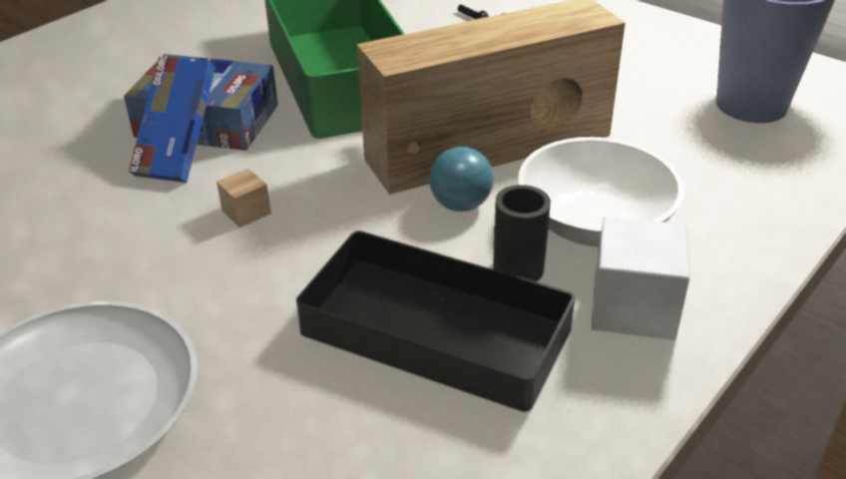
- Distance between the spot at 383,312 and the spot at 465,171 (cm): 11.5 centimetres
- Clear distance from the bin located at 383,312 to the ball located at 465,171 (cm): 6.0 centimetres
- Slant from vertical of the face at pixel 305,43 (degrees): 90°
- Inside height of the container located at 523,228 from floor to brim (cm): 5.2 centimetres
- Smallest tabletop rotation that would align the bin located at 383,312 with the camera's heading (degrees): 64°
